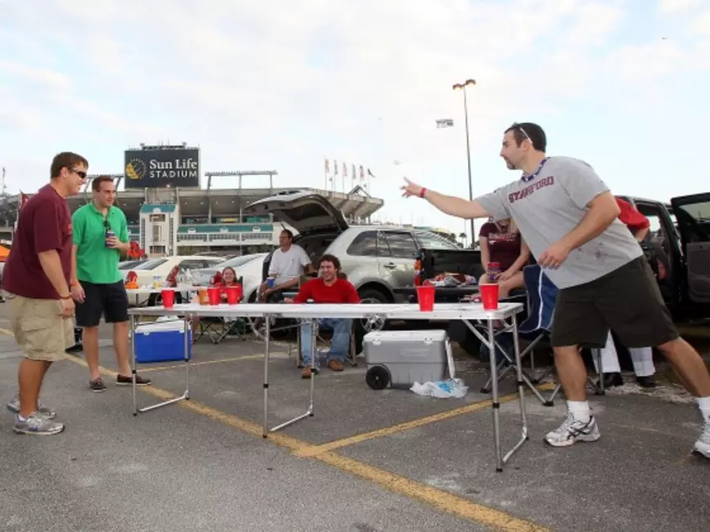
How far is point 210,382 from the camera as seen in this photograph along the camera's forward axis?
217 inches

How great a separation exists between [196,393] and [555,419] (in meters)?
2.96

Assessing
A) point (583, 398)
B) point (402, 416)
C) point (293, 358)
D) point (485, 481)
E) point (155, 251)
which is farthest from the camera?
point (155, 251)

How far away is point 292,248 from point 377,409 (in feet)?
14.0

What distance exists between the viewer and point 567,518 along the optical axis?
2.39 meters

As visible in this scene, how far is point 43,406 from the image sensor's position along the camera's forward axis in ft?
14.9

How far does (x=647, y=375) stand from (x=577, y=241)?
2.55 metres

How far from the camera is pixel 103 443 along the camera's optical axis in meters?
3.55

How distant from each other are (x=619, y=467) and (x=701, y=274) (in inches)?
148

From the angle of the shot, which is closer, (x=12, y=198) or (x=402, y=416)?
(x=402, y=416)

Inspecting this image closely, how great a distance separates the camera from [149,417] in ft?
13.8

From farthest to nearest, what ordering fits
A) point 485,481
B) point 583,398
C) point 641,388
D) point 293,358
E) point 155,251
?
1. point 155,251
2. point 293,358
3. point 641,388
4. point 583,398
5. point 485,481

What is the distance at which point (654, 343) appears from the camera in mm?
3103

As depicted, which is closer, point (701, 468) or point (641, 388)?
point (701, 468)

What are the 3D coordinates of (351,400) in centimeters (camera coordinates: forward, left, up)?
(468, 3, -110)

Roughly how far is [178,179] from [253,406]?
6656 cm

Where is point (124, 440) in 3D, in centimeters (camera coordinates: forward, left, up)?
(362, 147, -111)

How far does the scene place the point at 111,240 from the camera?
199 inches

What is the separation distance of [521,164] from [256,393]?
2971mm

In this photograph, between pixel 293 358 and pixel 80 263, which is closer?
pixel 80 263

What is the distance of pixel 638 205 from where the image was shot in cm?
682

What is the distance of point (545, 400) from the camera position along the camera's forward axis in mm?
4383

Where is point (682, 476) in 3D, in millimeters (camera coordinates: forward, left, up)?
(2867, -1618, -1039)
